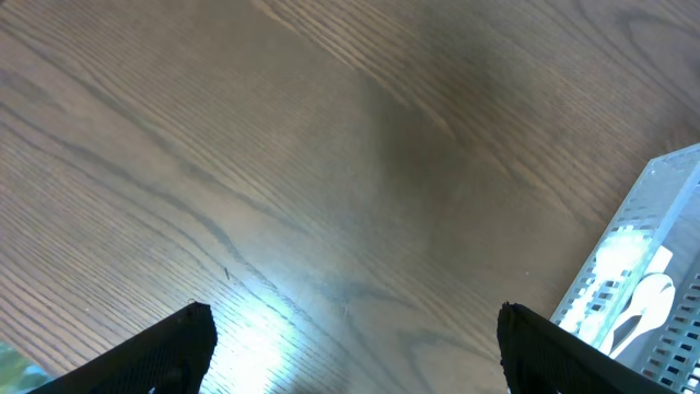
- distance from camera to pixel (415, 90) in metres?
- Roughly 0.408 m from the viewpoint.
- Camera distance of pixel (428, 153) in metres?
- Roughly 0.400 m from the viewpoint.
- Please determine how far apart pixel (421, 269) and pixel (428, 153) are. [metres]
- Straight line: 0.129 m.
- How much distance separates the camera from pixel (675, 286) in metres?
- Depth: 0.394 m.
- Compute the depth of pixel (106, 324) in camera coordinates. [metres]
- About 0.365 m.
- How far apart are pixel (675, 286) and pixel (39, 306) in real space, point to point in metres?
- Looks like 0.687 m.
- Depth to pixel (39, 306), please. [metres]
- Somewhere near 0.365 m.
- Distance of pixel (67, 139) from the lens in metres?
- 0.384 m or so.
